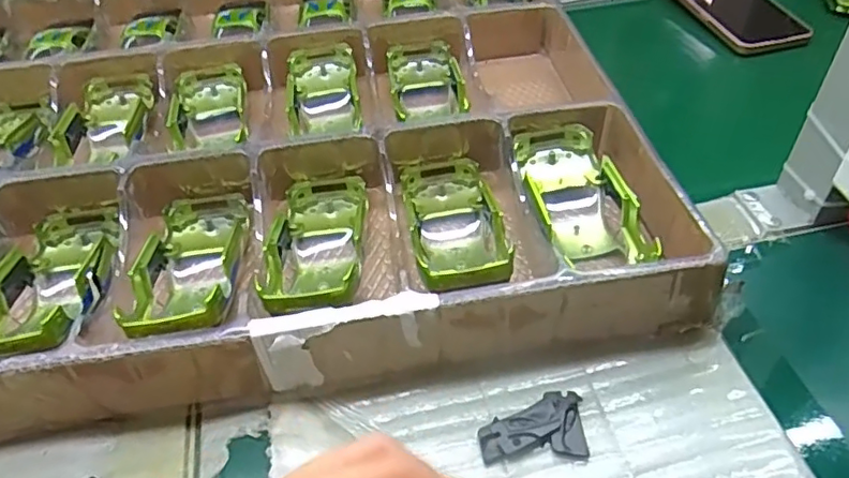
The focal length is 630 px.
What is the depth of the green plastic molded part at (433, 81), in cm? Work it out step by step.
Edges: (414, 45), (427, 119)
Real size ≈ 6.1 cm
Apparent size = √((427 − 414)² + (119 − 45)²) = 75 px
Distance from the camera = focal length × real size / apparent size = 630 × 6.1 / 75 = 51.2 cm
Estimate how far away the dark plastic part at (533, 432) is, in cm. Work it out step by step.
Edges: (477, 432), (582, 426)
Real size ≈ 5.1 cm
Apparent size = √((582 − 477)² + (432 − 426)²) = 105 px
Distance from the camera = focal length × real size / apparent size = 630 × 5.1 / 105 = 30.6 cm
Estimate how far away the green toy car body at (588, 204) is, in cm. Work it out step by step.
Edges: (556, 127), (632, 264)
Real size ≈ 9.7 cm
Apparent size = √((632 − 556)² + (264 − 127)²) = 157 px
Distance from the camera = focal length × real size / apparent size = 630 × 9.7 / 157 = 38.9 cm
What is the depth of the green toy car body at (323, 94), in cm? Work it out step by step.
Edges: (323, 46), (323, 134)
Real size ≈ 6.9 cm
Apparent size = 134 − 46 = 88 px
Distance from the camera = focal length × real size / apparent size = 630 × 6.9 / 88 = 49.4 cm
